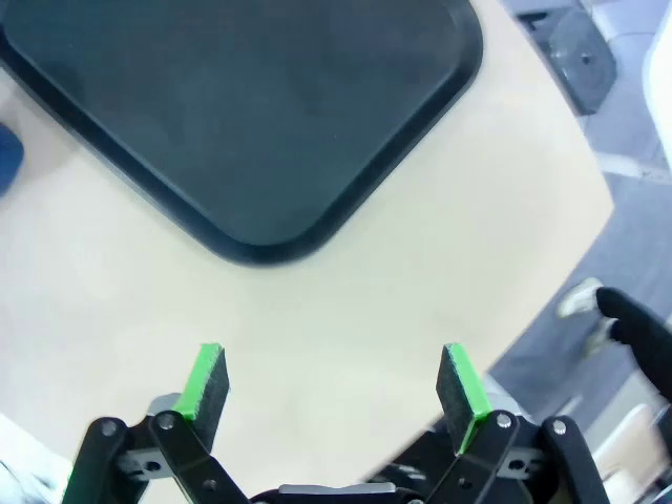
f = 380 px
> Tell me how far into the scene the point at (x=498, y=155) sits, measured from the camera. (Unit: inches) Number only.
11.5
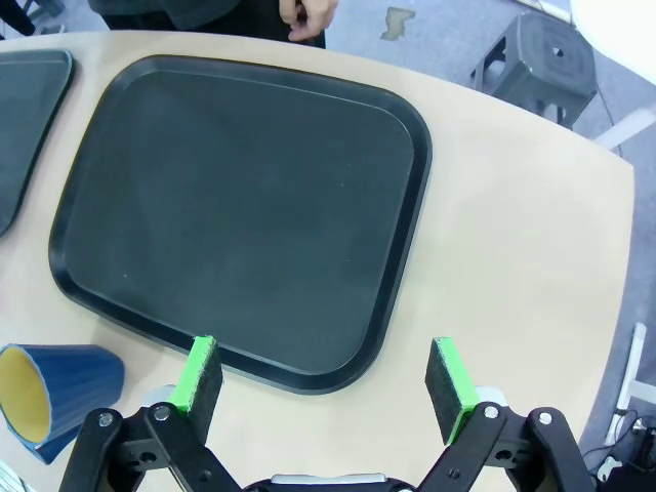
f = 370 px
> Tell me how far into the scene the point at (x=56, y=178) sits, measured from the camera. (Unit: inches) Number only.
13.2
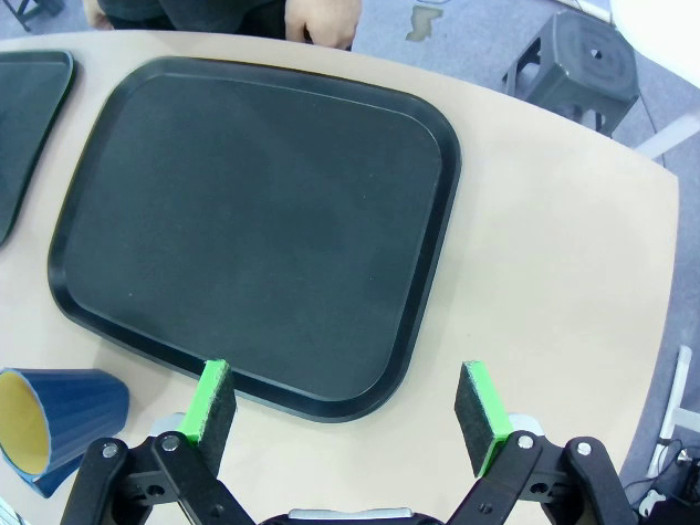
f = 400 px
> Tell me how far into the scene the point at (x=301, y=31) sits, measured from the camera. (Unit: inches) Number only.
15.8
